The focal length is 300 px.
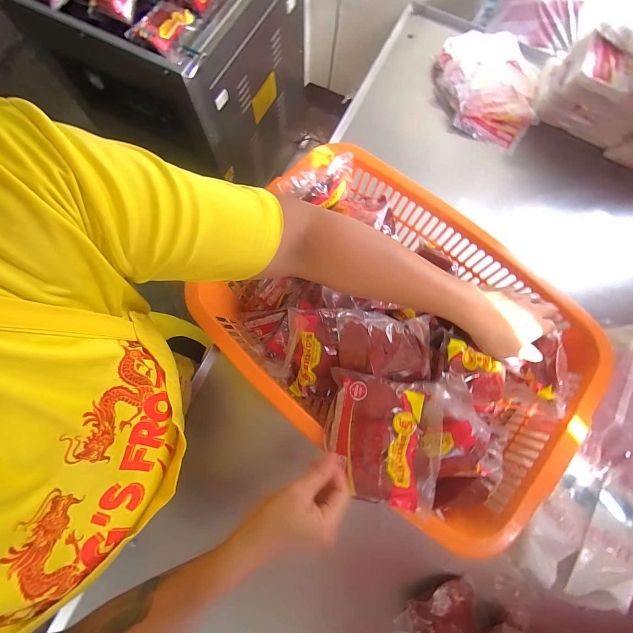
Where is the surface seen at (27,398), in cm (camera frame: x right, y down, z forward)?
(-16.4, 4.7, 17.1)

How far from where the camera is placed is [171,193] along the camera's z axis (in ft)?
0.708

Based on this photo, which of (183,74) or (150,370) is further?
(183,74)

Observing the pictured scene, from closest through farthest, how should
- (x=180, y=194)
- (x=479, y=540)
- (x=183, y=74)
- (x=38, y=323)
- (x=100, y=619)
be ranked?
(x=38, y=323), (x=180, y=194), (x=100, y=619), (x=479, y=540), (x=183, y=74)

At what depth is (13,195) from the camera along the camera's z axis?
15.3 cm

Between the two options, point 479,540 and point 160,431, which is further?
point 479,540

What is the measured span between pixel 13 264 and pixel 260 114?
110.8cm

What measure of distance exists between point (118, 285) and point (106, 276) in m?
0.014

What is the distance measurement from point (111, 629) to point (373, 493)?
26.4 cm

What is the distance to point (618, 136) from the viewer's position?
2.098ft

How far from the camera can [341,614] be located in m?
0.515

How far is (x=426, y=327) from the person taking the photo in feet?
1.373

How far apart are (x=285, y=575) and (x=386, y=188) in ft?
2.361

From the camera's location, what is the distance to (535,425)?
1.398 feet

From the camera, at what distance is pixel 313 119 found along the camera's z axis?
5.535 feet

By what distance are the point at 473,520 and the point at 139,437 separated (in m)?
0.392

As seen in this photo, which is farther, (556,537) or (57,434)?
(556,537)

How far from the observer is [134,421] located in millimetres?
244

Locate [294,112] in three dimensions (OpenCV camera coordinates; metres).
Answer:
(-0.124, -1.139, 1.687)

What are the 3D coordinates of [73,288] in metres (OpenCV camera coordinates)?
(-0.151, -0.017, 0.187)

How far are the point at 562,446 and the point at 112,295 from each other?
0.513 m

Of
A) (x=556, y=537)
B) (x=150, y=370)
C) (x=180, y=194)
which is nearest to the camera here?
(x=180, y=194)

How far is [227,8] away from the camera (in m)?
0.758
